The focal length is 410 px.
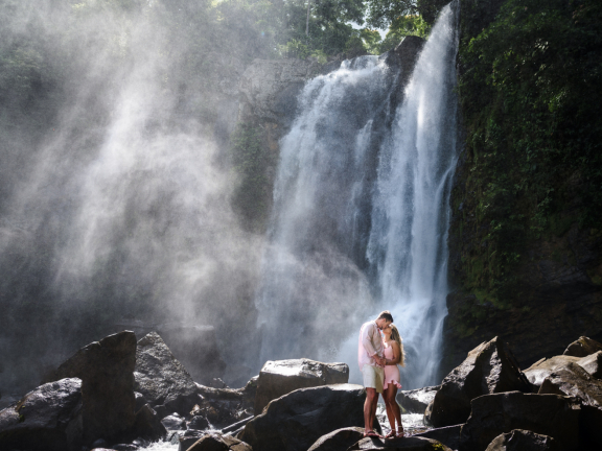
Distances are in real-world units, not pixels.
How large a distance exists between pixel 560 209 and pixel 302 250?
39.9 feet

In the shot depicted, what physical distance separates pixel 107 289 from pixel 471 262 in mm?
15800

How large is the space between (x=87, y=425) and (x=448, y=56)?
1842cm

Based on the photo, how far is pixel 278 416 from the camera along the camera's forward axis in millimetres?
6564

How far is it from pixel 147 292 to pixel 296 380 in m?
13.3

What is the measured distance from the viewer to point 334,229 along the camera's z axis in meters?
20.8

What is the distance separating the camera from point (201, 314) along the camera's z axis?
19960mm

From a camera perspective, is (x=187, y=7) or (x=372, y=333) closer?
(x=372, y=333)

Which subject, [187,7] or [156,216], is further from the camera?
[187,7]

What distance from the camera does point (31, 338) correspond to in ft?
55.7

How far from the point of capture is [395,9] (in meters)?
27.2

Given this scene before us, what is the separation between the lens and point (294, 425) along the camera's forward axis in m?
6.34

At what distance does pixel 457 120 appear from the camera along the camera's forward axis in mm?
16734

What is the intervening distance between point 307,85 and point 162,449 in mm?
20256

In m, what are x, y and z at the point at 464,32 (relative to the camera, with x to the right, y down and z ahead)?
(6.06, -7.17, 15.69)

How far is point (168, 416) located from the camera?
9.73 metres

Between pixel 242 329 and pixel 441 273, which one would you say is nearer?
pixel 441 273

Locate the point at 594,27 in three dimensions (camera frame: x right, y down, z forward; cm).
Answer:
(733, -496, 1073)

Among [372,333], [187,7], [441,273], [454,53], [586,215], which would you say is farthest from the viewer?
[187,7]

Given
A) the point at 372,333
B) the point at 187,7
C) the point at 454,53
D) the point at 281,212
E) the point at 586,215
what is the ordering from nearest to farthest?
the point at 372,333 < the point at 586,215 < the point at 454,53 < the point at 281,212 < the point at 187,7

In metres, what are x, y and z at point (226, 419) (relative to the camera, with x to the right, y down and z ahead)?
(-1.82, 4.70, 9.80)

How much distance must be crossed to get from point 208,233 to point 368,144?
9313 millimetres

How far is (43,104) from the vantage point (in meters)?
20.1
